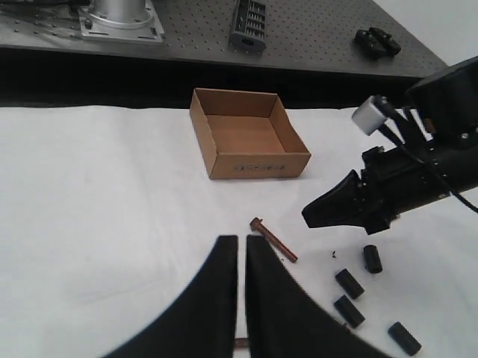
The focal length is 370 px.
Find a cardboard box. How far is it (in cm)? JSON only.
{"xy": [248, 139], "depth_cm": 59.2}
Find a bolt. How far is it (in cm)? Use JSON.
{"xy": [256, 224], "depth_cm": 47.6}
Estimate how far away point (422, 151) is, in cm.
30.8
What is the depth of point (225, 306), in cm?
7.7
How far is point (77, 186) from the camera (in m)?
0.45
